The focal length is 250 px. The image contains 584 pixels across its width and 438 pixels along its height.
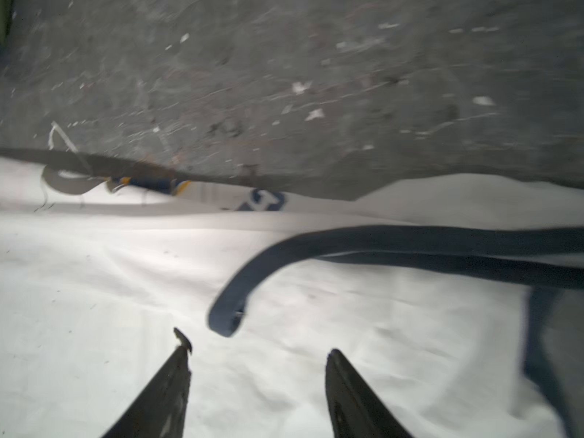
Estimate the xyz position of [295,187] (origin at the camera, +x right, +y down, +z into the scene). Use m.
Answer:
(0.001, -0.023, 0.193)

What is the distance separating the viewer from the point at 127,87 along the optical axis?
0.205m

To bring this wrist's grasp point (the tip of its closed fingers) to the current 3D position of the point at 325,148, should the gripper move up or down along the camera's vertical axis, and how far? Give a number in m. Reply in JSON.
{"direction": "up", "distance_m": 0.101}

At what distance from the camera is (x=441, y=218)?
185mm

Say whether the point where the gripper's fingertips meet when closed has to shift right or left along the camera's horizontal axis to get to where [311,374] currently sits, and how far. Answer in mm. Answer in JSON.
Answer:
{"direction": "right", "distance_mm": 26}

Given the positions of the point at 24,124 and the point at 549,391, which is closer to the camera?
the point at 549,391

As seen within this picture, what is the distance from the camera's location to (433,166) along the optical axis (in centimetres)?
18.6

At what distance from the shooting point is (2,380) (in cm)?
20.8

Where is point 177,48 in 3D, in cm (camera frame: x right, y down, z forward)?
(-10.0, -13.9, 20.2)

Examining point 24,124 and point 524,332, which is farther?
point 24,124

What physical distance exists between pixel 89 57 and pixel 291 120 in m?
0.204

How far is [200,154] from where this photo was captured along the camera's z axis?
0.651ft

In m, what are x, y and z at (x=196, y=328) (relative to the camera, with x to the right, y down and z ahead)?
(-0.078, 0.083, 0.191)

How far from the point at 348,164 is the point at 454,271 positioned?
97 mm

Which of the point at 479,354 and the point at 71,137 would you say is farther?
the point at 71,137

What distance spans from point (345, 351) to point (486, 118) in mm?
179

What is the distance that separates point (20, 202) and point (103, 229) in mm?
102

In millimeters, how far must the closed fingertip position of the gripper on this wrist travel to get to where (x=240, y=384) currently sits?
121

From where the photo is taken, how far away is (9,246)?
20.8cm

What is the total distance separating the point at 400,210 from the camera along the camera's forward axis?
0.187 meters

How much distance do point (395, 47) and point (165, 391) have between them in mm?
232

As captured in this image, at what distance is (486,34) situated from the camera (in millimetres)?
185

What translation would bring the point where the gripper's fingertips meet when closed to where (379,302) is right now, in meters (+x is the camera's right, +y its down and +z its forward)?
(0.074, 0.006, 0.093)

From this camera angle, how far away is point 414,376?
0.602 feet

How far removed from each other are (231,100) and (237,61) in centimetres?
3.1
